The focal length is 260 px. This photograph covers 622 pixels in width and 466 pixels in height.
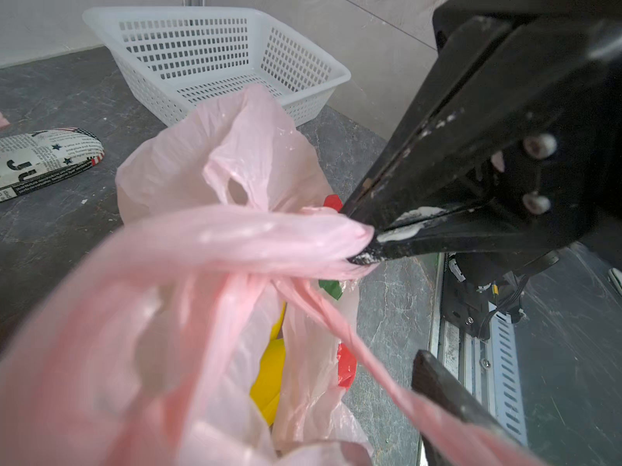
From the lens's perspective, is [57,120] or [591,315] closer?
[57,120]

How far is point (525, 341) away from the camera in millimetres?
389

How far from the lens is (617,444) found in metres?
0.336

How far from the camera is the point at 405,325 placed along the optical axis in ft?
1.129

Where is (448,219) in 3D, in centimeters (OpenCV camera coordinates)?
(4.9, -0.5, 9.2)

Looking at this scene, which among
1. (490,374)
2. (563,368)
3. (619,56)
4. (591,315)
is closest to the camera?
(619,56)

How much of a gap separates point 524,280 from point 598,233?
15.72 inches

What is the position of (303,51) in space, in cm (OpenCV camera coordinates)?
(-1.5, -35.1, 52.3)

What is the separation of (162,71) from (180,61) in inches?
1.50

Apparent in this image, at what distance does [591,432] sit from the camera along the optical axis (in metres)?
0.336

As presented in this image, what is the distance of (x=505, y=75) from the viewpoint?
58mm

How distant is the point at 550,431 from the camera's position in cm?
32.1

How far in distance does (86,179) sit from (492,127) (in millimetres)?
415

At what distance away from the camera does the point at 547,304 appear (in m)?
0.449

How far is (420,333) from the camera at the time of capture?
34.4cm

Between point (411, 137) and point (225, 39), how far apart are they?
58.1cm

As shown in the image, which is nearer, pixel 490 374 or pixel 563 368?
pixel 490 374

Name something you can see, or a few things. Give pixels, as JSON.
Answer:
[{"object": "yellow banana", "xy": [268, 375]}, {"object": "thin handle strand", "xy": [367, 363]}]
